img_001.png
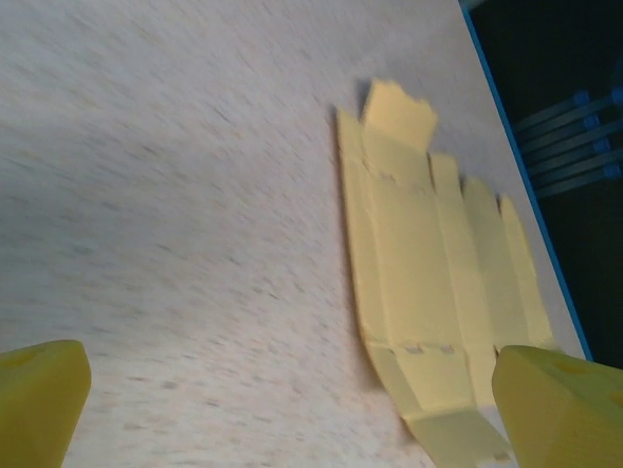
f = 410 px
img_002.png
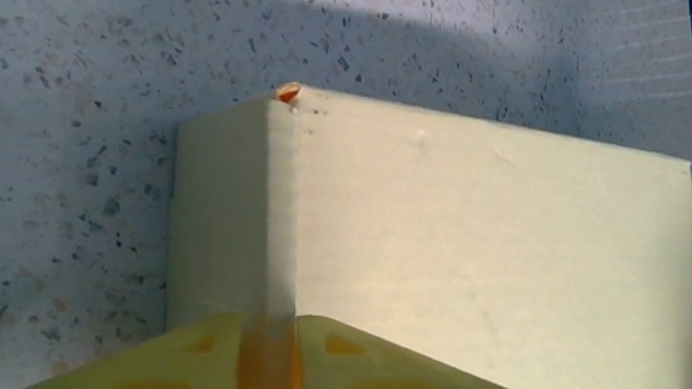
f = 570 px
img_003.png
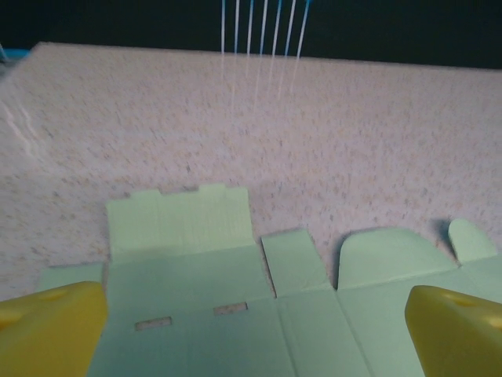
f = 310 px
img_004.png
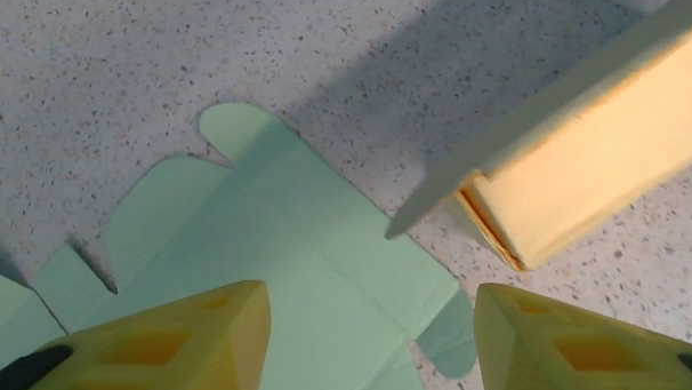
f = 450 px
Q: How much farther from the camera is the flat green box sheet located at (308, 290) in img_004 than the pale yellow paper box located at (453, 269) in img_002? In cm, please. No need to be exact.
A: 13
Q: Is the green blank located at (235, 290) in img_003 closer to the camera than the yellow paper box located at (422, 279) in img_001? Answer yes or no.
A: yes
